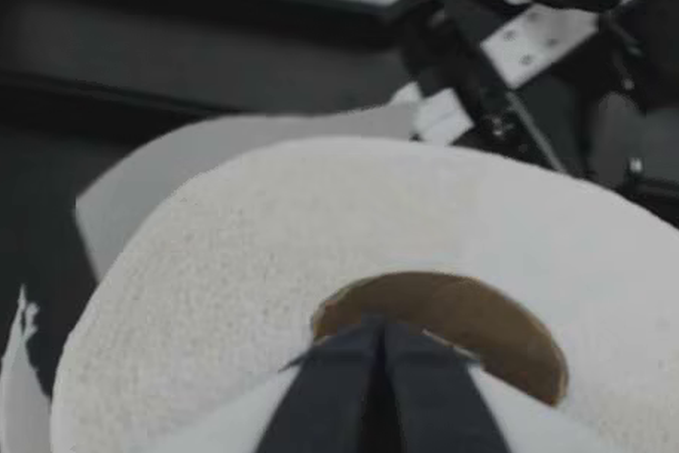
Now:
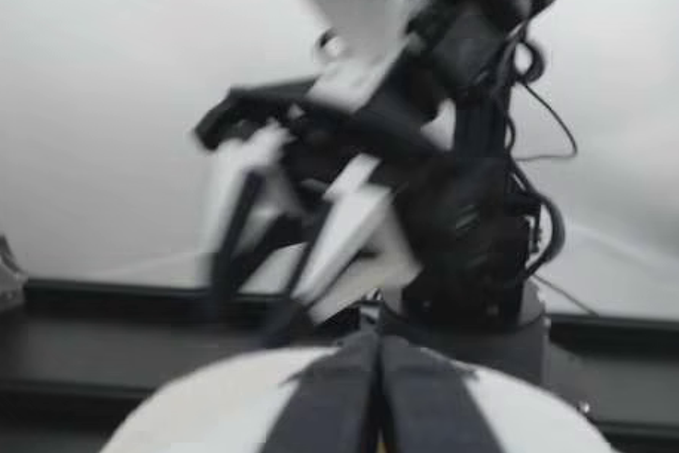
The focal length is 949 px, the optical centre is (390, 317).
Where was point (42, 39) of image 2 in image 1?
out of view
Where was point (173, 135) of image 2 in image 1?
out of view
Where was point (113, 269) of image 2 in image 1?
out of view
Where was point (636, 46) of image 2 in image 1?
out of view
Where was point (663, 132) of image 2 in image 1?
out of view
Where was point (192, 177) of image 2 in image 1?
out of view
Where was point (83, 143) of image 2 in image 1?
out of view
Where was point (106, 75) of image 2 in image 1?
out of view
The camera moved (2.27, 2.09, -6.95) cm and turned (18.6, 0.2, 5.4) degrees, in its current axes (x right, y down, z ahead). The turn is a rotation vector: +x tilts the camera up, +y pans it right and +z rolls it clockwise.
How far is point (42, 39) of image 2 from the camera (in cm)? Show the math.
Match in image 1: out of view, so can't triangulate
Estimated depth ~ 77.0 cm
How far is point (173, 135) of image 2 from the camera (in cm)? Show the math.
Match in image 1: out of view, so can't triangulate
Estimated depth ~ 81.3 cm
